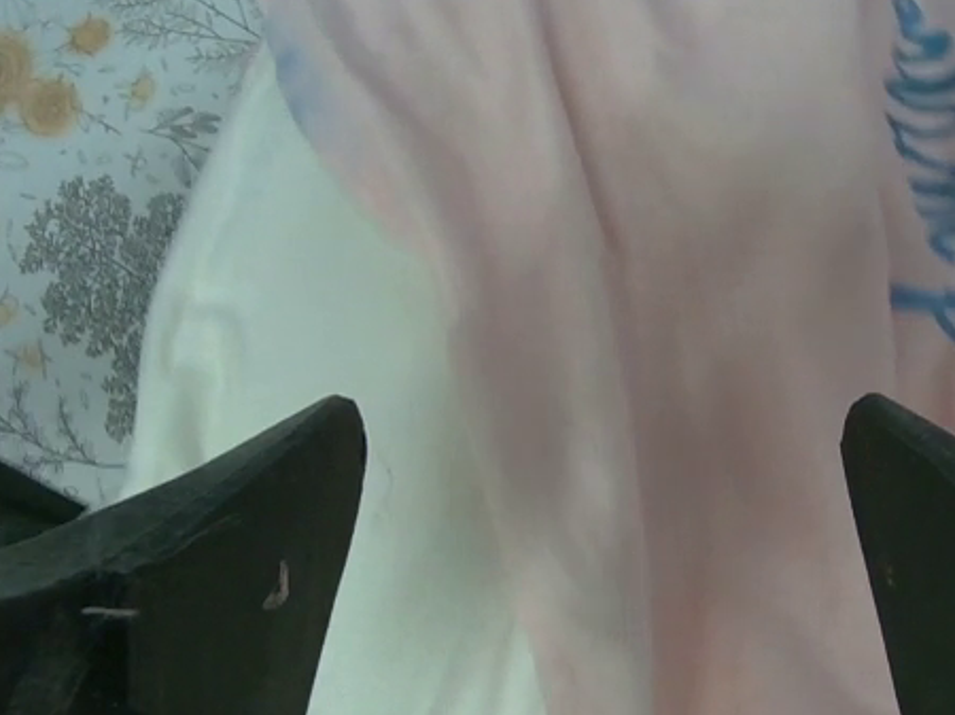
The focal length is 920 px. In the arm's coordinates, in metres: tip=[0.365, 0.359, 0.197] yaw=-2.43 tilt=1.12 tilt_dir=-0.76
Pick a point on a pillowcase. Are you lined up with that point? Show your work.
Pillowcase: pixel (718, 270)
Spot straight below the gripper: (720, 473)
Offset right in the picture: about 0.015 m
Offset up in the picture: about 0.037 m
Picture right, in the arm's axes = (cos(yaw), sin(yaw)) = (cos(-2.43), sin(-2.43)) = (-0.757, -0.653)
Picture up, in the arm's axes = (-sin(yaw), cos(yaw)) = (0.653, -0.757)
Move = offset right * picture right + offset up * picture up = 0.015 * (-0.757, -0.653) + 0.037 * (0.653, -0.757) = (0.013, -0.038) m
New position = tip + move = (0.365, 0.359) + (0.013, -0.038) = (0.378, 0.321) m
Distance to move = sqrt(0.013^2 + (-0.038)^2) = 0.040 m
Lined up (within 0.02 m)? 0.040 >= 0.02, so no
